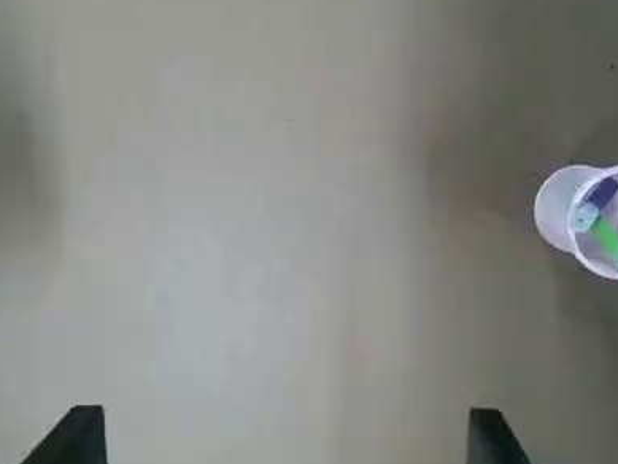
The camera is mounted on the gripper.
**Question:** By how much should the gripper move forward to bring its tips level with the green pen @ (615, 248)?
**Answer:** around 334 millimetres

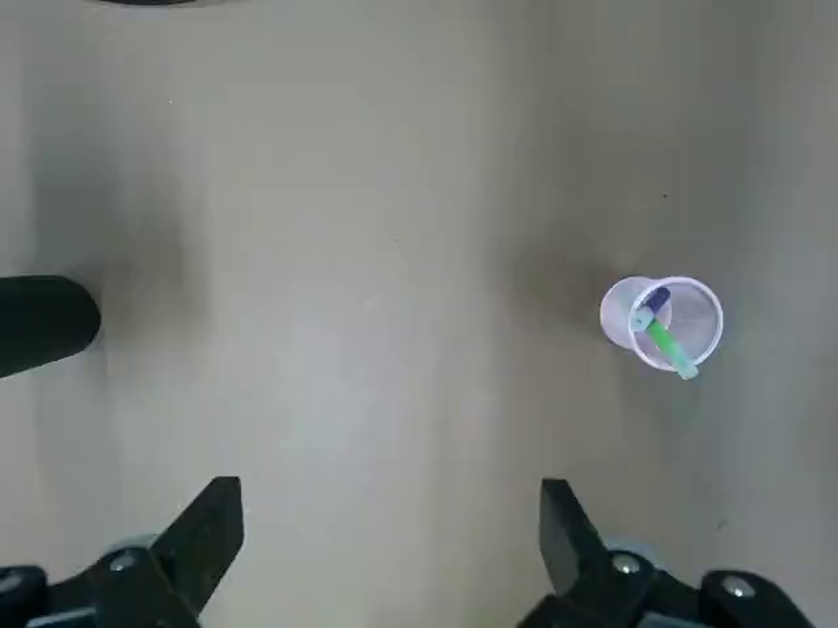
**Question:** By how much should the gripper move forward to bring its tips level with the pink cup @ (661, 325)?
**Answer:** around 352 millimetres

